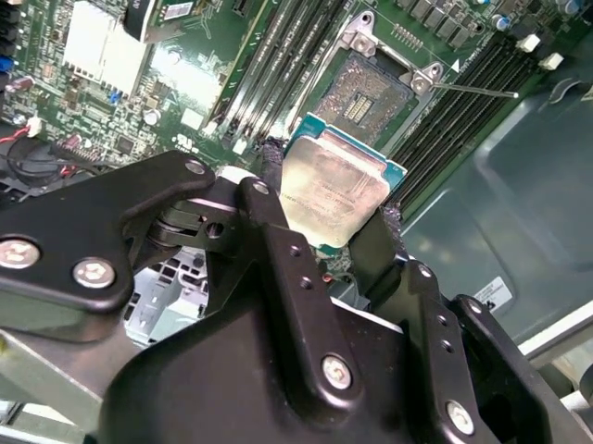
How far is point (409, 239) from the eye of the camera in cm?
29.4

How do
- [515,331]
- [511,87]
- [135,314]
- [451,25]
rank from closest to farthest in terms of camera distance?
[515,331], [451,25], [511,87], [135,314]

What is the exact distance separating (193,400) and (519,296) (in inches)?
7.21

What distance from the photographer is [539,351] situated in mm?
162

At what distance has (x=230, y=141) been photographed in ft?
0.826

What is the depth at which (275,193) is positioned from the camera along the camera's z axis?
11.2cm

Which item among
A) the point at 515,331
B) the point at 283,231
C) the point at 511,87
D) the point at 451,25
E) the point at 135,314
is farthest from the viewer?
the point at 135,314

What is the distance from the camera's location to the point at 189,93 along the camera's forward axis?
0.250 m

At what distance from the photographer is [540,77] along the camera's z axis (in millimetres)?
235

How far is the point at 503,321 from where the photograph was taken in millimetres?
184

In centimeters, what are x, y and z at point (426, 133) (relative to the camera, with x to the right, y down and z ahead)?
(9.3, -6.1, 25.8)

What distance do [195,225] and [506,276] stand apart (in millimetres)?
173

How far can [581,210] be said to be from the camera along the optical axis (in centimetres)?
17.7

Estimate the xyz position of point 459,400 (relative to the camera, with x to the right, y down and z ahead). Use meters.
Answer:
(0.032, 0.035, 0.071)

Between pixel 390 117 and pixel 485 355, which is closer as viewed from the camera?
pixel 485 355

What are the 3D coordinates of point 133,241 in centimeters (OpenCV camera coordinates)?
(-3.8, 0.5, 8.6)

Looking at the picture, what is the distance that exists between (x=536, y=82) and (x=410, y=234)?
133 millimetres

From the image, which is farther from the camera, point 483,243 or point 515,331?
point 483,243

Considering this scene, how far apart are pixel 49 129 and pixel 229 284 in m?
0.253

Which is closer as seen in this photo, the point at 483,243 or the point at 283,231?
the point at 283,231

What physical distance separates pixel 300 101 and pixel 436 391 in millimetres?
213

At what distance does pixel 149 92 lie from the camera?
0.821ft

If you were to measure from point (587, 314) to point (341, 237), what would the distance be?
0.345 ft
